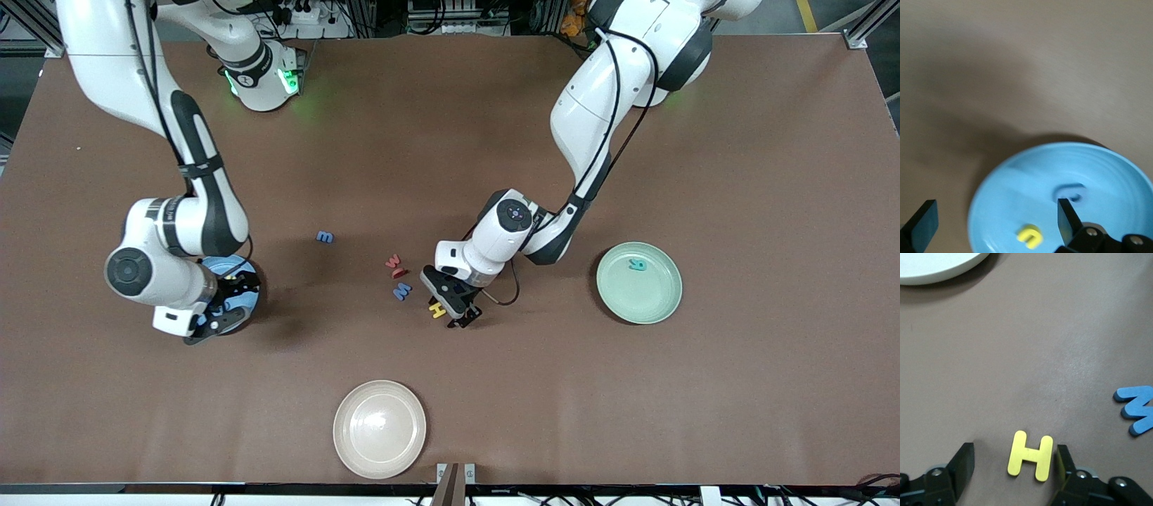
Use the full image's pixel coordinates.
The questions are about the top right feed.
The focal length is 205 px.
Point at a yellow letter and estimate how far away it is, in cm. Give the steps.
Location: (1031, 235)
Edge pixels: (1021, 228), (1039, 243)
Apparent size = √((1039 − 1021)² + (243 − 228)²) = 23 px
Real size ≈ 2.6 cm
Depth = focal length × real size ÷ apparent size = 205 × 2.6 ÷ 23 = 23.2 cm
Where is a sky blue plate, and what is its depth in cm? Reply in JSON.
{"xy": [1105, 174], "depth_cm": 20.8}
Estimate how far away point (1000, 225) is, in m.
0.229
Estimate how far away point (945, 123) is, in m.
0.211
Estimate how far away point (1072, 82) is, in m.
0.197
